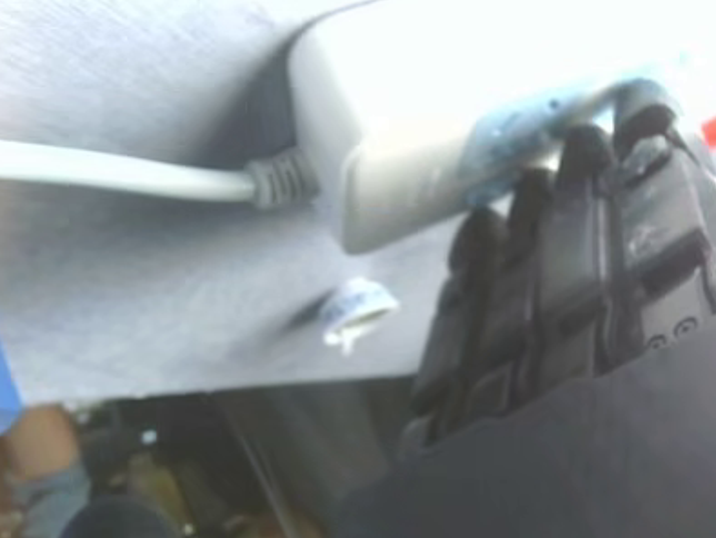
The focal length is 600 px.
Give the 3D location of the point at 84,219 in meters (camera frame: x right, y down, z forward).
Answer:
(-0.069, -0.012, 0.169)

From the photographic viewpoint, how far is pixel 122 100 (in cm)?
13.5

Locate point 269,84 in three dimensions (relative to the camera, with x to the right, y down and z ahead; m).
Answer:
(-0.020, -0.043, 0.150)

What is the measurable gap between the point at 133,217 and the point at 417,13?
95mm

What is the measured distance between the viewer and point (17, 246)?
166 mm

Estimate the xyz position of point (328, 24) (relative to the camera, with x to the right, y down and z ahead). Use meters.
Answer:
(-0.006, -0.051, 0.133)

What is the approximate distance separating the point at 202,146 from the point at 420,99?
0.202 ft

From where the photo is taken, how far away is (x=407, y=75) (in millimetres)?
126

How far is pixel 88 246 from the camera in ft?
0.59

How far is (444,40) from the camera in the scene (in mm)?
131

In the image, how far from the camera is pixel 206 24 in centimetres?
12.7

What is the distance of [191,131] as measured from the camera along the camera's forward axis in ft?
0.50

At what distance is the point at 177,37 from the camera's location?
0.415ft

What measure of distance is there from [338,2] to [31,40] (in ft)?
0.19

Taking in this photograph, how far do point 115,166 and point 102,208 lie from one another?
4.1 cm

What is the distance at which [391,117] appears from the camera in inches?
4.77
